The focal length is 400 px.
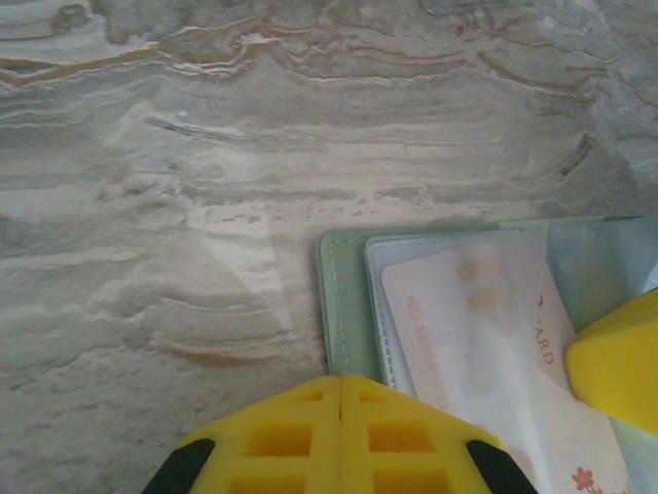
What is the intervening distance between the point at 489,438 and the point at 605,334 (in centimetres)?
5.8

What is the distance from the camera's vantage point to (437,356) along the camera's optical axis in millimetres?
100

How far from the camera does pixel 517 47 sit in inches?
5.77

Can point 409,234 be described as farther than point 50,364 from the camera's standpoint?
Yes

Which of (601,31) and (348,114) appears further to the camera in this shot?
(601,31)

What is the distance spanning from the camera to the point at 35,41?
0.10 metres

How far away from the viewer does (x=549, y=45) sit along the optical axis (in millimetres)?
152

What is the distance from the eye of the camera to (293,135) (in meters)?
0.11

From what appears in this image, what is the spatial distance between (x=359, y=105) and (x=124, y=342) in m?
0.09

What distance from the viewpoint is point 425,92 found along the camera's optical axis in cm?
12.8

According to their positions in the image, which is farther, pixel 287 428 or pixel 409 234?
pixel 409 234

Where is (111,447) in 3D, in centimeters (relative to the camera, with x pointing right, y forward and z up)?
(-4.5, 8.1, -4.0)

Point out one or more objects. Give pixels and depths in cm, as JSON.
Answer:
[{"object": "open card holder", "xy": [344, 310], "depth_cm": 10.1}]

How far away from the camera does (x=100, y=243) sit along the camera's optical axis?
8.9 centimetres

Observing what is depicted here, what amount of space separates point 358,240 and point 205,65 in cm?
6.2

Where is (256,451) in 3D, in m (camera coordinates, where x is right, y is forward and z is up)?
(-0.013, 0.069, -0.035)

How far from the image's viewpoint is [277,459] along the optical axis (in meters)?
0.06

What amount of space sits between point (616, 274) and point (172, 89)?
0.481 ft
